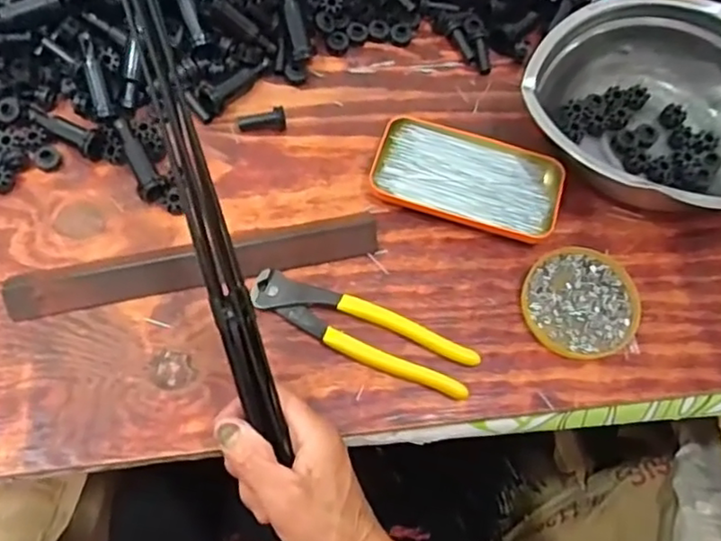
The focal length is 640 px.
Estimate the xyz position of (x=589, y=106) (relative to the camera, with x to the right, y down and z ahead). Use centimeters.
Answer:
(19.3, -13.9, 54.8)

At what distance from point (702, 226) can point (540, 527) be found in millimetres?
628

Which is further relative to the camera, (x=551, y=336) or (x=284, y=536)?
(x=551, y=336)

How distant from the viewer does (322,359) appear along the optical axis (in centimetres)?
45.3

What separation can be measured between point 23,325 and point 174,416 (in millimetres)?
129

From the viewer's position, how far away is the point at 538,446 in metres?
1.106

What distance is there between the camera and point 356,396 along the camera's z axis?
1.454 ft

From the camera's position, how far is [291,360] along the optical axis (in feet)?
1.483

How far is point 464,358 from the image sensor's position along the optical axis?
0.451 metres

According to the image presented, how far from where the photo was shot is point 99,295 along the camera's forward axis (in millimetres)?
452

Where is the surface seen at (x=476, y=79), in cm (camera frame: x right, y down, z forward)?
(10.1, -16.7, 56.3)

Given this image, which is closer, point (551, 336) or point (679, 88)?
point (551, 336)

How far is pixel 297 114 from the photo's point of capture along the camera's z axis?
0.531m

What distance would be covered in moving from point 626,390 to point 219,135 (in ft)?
1.196

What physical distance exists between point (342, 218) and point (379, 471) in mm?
801

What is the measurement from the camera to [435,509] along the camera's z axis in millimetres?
1133

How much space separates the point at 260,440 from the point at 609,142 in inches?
14.85

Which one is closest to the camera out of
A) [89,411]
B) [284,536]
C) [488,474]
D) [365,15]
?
[284,536]

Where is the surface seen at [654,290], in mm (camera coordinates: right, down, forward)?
(226, 16, 499)

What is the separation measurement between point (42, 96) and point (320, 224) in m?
0.245

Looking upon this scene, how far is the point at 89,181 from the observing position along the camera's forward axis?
0.490 meters

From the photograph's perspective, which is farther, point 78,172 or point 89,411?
point 78,172

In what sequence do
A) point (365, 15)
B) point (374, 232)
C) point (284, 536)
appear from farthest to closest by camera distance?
1. point (365, 15)
2. point (374, 232)
3. point (284, 536)
